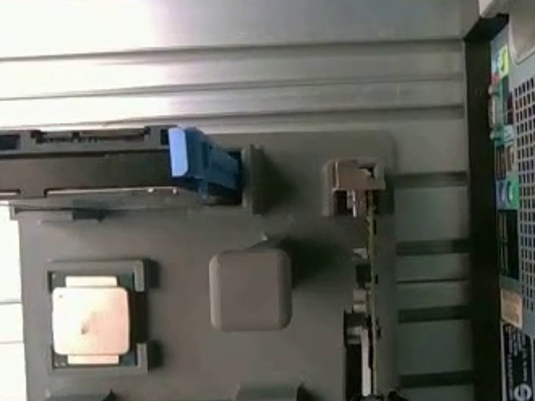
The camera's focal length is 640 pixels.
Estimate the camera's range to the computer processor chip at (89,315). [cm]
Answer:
about 35.2 centimeters
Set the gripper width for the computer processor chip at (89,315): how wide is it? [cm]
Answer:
about 4.2 centimeters
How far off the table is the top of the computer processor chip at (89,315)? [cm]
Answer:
about 2.4 centimeters
